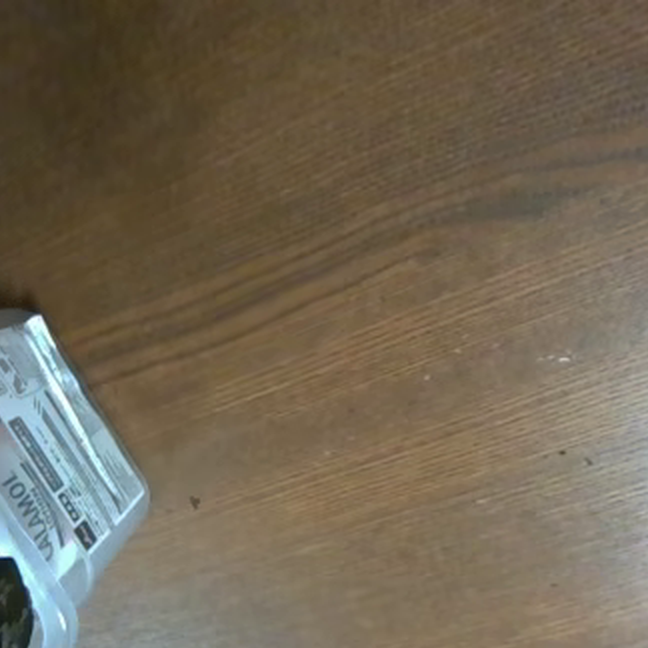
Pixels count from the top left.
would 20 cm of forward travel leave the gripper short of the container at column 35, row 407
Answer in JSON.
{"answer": false}
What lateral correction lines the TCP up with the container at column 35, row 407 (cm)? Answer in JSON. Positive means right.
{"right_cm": -11.7}
